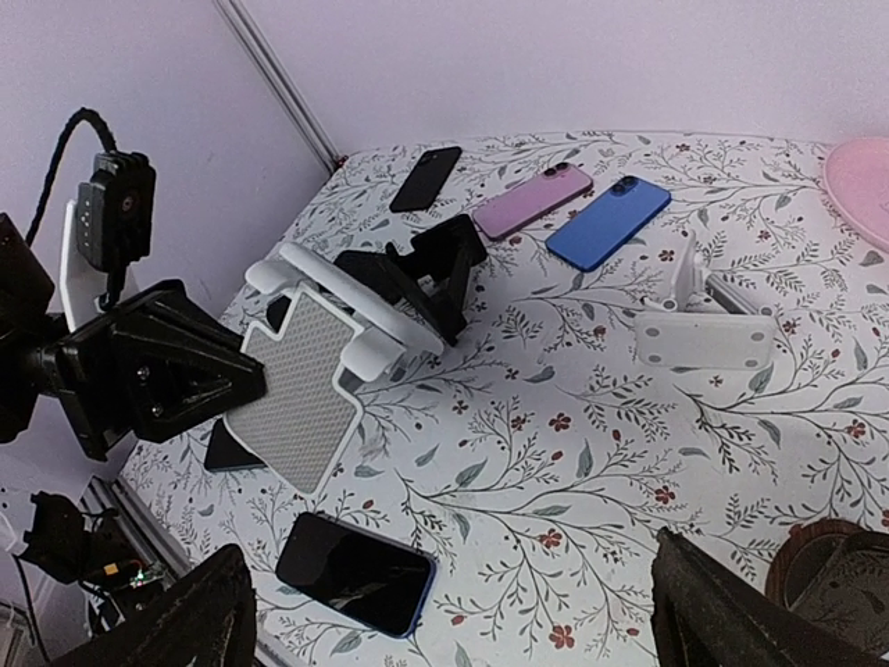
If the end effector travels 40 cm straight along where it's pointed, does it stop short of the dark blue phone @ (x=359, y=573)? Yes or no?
No
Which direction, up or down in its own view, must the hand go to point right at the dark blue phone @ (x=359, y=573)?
Down
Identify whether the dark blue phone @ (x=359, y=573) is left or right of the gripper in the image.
Left
